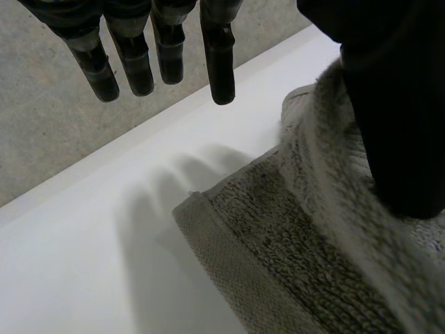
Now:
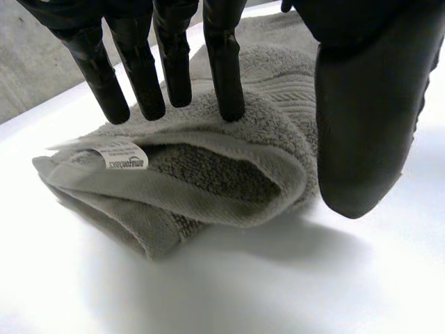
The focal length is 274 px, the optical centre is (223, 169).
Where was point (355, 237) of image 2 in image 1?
out of view
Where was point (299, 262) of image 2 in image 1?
out of view
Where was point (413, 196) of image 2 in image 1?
out of view
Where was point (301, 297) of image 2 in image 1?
out of view
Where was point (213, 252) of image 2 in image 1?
out of view
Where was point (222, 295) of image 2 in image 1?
out of view
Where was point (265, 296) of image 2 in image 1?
out of view
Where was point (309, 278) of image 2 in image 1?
out of view
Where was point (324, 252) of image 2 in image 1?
out of view
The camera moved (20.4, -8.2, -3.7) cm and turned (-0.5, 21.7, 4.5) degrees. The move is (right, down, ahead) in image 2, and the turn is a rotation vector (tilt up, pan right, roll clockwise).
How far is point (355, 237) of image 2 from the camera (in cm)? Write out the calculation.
Match in image 1: out of view, so can't triangulate
Depth by eye: about 18.8 cm
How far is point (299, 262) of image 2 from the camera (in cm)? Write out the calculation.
Match in image 1: out of view, so can't triangulate
Depth by eye: about 18.3 cm
